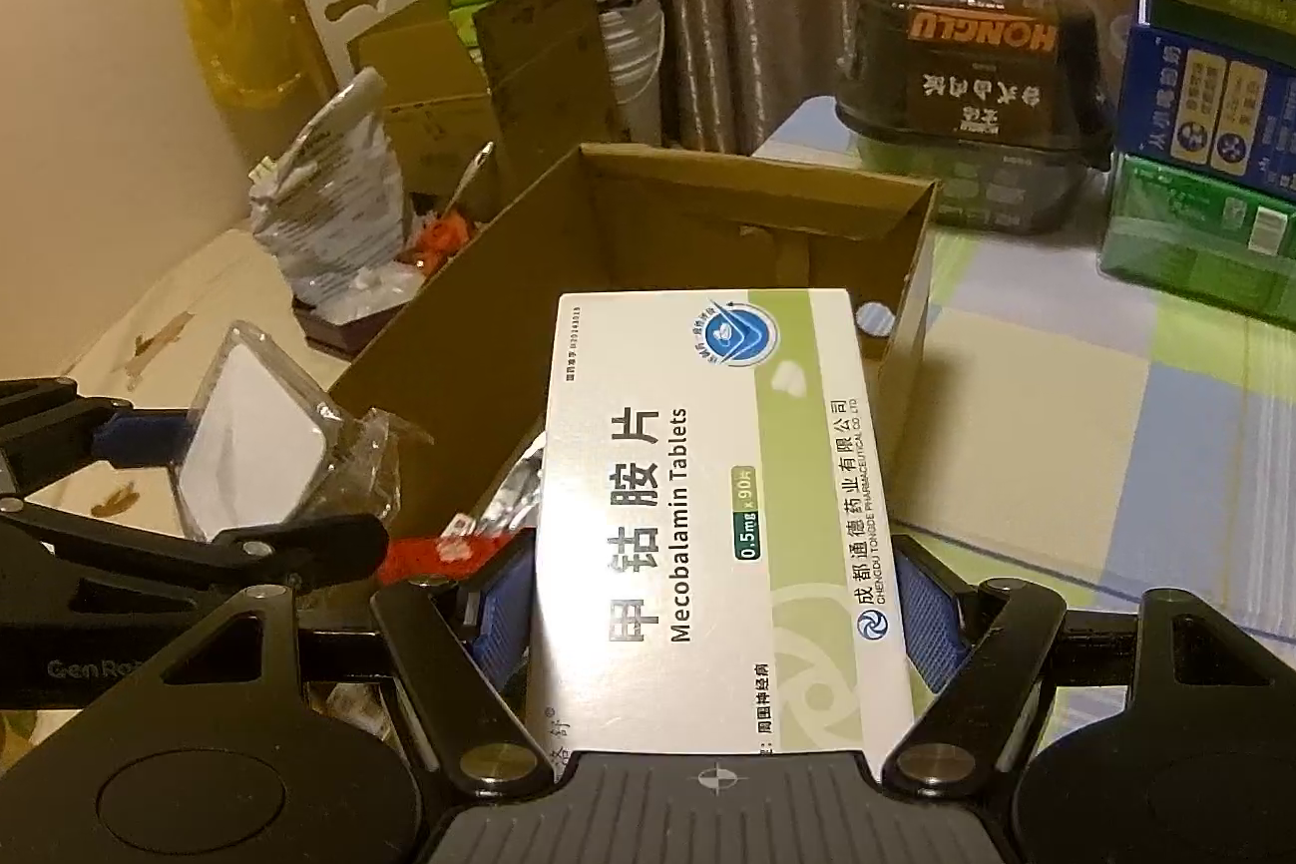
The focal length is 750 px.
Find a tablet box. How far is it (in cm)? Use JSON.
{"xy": [718, 527], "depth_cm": 12.8}
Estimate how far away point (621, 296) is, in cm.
15.9
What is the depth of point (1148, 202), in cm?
43.0
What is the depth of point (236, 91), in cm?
115.0
